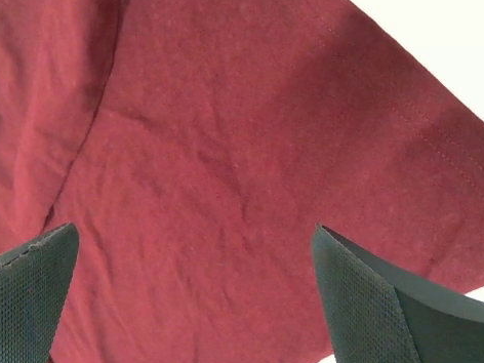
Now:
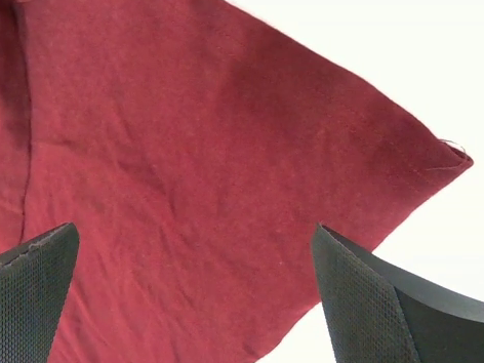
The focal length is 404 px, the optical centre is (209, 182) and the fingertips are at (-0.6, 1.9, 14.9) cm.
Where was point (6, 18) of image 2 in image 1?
out of view
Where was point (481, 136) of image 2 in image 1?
out of view
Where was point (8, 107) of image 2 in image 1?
[91, 69]
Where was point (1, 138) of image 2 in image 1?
[72, 98]
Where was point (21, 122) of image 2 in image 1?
[97, 86]
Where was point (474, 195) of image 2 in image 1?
out of view
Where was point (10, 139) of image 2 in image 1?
[81, 101]
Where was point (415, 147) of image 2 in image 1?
out of view
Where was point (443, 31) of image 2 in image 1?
out of view
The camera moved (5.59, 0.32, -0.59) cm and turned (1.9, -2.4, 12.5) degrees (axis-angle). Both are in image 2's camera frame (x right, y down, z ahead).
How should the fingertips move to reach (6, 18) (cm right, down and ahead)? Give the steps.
In image 1: out of view, so can't triangulate
Depth by eye ≈ 23.8 cm
Right of the camera ≈ -12.1 cm
Down from the camera ≈ -9.8 cm
From the fingertips = (right, down, depth) - fingertips = (-12.1, -9.8, 23.8) - (-0.6, 1.9, 14.9) = (-11.5, -11.7, 8.9) cm
Between the fingers? no
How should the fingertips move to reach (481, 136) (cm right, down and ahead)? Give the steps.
In image 1: out of view, so can't triangulate
Depth by eye ≈ 14.8 cm
Right of the camera = (x - centre x) × depth / focal length = (481 - 209) × 14.8 / 404 = 10.0 cm
Down from the camera = (y - centre y) × depth / focal length = (136 - 182) × 14.8 / 404 = -1.7 cm
From the fingertips = (right, down, depth) - fingertips = (10.0, -1.7, 14.8) - (-0.6, 1.9, 14.9) = (10.6, -3.6, -0.1) cm
Between the fingers? no
